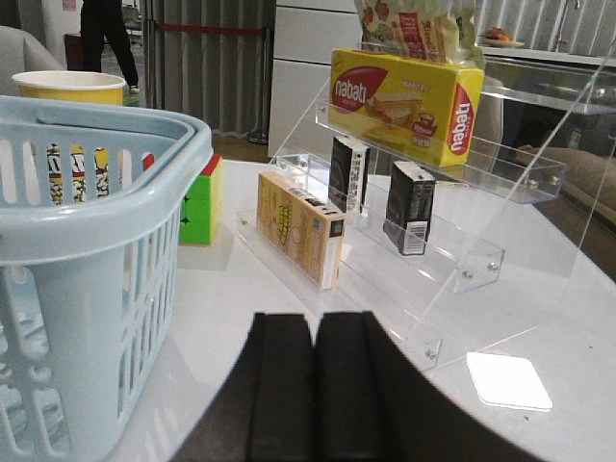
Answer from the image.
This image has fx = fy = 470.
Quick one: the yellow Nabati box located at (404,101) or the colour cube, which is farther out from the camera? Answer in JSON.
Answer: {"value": "colour cube"}
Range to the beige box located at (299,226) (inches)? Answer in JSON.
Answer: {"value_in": 20.2}
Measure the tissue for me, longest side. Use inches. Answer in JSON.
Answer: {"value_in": 3.4}
